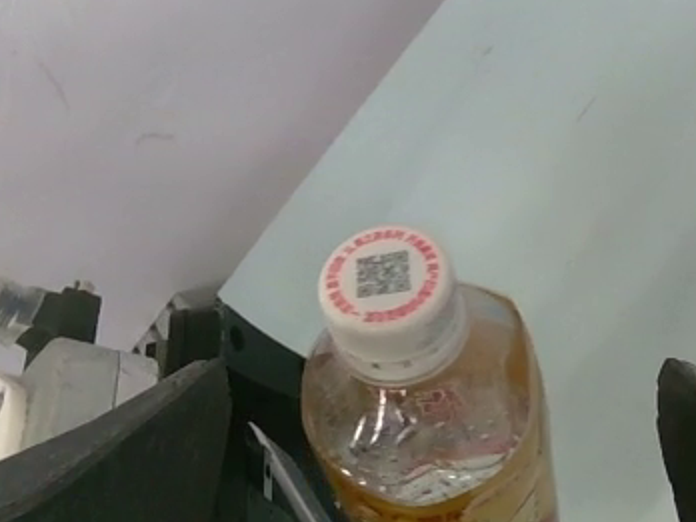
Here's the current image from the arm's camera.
Question: With y pointing up, when moving the mouse from the labelled bottle at column 423, row 397 to the white cap at column 391, row 301, is the vertical offset positive or negative?
Answer: positive

Question: If this photo were rotated 180 degrees, which would then sit nearer the top edge, the labelled bottle at column 423, row 397 or the white cap at column 391, row 301?
Answer: the labelled bottle

